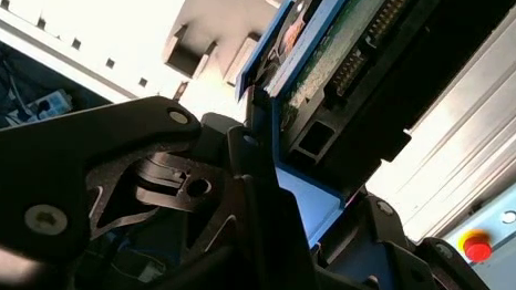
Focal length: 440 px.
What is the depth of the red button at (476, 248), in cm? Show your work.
True size ≈ 3.0 cm
Opposite edges: (463, 248), (491, 248)
Size in the image = 491 - 463 = 28 px
Distance = focal length · true size / size in the image = 440 · 3.0 / 28 = 47.1 cm
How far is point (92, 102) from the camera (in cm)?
139.6
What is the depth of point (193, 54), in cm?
45.4
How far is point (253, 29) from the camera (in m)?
0.437
